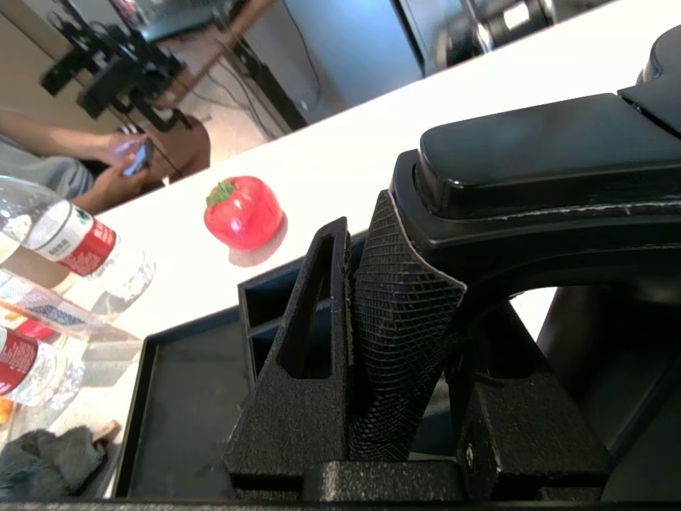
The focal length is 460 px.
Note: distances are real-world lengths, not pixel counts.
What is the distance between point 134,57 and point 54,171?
1.069ft

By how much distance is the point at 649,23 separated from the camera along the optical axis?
1.310 feet

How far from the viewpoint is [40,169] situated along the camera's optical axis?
1.042 meters

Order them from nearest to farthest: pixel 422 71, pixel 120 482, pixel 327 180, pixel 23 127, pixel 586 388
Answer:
pixel 586 388 → pixel 120 482 → pixel 327 180 → pixel 23 127 → pixel 422 71

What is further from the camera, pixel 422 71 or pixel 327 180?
pixel 422 71

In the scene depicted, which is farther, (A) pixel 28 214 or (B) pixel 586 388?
(A) pixel 28 214

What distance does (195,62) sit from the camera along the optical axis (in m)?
1.051

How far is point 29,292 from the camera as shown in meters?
0.424

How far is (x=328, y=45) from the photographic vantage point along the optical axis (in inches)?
66.76

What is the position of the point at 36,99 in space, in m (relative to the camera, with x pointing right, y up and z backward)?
(-1.584, 0.813, -2.440)

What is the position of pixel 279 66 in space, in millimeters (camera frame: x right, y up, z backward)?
(-227, 712, -1746)

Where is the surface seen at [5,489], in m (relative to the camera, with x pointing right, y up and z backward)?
(-0.284, -0.198, -0.393)

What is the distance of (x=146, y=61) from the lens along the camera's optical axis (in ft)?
3.277

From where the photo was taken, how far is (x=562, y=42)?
1.398 feet

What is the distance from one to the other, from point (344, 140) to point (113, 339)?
0.334 m

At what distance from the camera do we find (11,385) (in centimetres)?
46.4

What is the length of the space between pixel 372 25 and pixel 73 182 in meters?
1.109

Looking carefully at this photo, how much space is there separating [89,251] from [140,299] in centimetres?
8.4

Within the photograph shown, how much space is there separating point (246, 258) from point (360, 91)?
1517 mm

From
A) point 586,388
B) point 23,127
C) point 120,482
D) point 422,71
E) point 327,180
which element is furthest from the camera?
point 422,71

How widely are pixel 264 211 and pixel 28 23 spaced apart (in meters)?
2.958

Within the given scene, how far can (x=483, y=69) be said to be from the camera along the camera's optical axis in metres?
0.456
